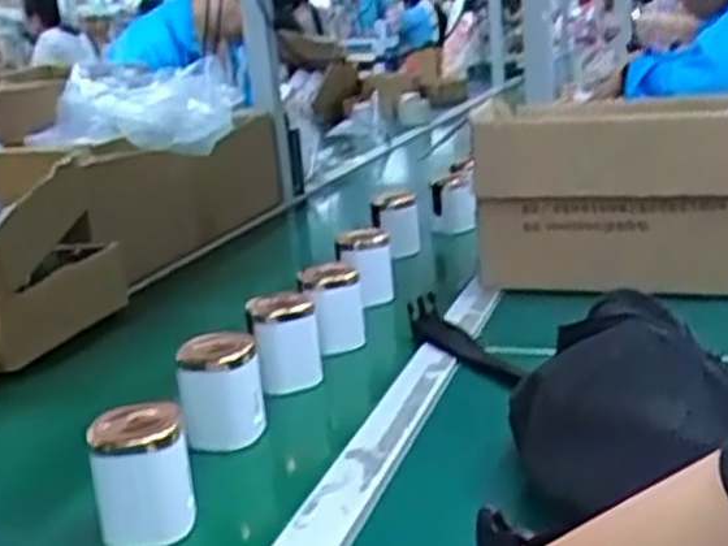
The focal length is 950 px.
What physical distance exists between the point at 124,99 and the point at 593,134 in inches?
22.17

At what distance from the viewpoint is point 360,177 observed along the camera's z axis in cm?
198.1

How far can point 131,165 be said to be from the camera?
1119 millimetres

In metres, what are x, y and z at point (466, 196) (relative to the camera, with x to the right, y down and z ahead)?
(0.142, -0.106, 1.314)

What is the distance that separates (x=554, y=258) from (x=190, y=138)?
478mm

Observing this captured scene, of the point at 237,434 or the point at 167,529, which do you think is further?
the point at 237,434

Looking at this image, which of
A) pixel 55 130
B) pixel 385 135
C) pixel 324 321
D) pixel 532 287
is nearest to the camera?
pixel 324 321

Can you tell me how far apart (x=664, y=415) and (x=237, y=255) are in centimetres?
88.2

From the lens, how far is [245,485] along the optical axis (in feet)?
2.25

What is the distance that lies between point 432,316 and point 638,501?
0.54 meters

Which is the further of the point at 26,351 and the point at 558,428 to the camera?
the point at 26,351

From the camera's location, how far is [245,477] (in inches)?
27.08

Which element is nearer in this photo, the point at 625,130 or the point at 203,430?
the point at 203,430

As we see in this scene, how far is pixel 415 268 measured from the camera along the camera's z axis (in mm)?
1186

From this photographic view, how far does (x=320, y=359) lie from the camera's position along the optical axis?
2.707 feet

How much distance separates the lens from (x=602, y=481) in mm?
518

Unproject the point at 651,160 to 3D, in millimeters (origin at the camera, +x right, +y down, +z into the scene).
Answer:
(328, -128, 1076)

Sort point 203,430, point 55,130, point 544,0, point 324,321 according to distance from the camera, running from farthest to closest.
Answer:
point 544,0, point 55,130, point 324,321, point 203,430

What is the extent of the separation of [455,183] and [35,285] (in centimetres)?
61.9

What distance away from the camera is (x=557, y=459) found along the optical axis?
544 millimetres

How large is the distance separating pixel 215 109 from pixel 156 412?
0.70 m

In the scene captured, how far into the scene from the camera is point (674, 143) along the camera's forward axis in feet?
3.55

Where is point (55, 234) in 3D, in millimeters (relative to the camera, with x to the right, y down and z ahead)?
(-334, -42, 1028)
